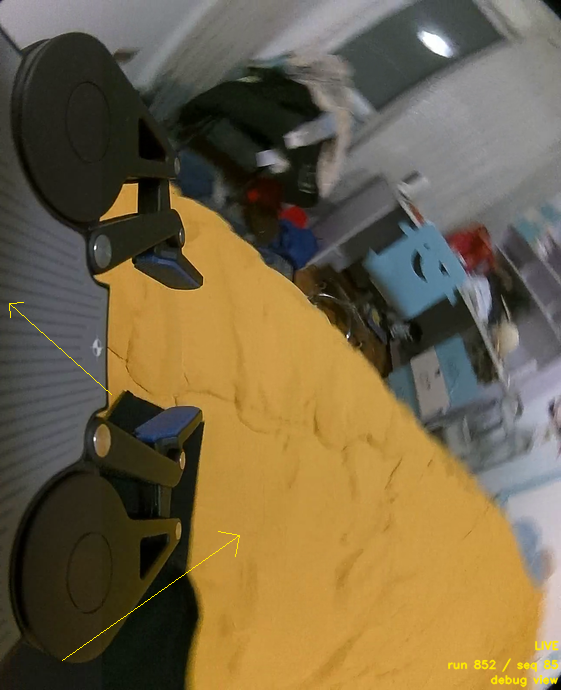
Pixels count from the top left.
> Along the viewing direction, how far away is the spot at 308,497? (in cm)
32
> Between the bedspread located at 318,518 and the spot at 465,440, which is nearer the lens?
bedspread located at 318,518
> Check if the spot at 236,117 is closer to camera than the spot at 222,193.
Yes.
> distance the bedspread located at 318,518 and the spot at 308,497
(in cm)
3
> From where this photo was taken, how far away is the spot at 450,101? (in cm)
134
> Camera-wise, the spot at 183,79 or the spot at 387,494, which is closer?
spot at 387,494
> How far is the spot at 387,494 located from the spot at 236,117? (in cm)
156
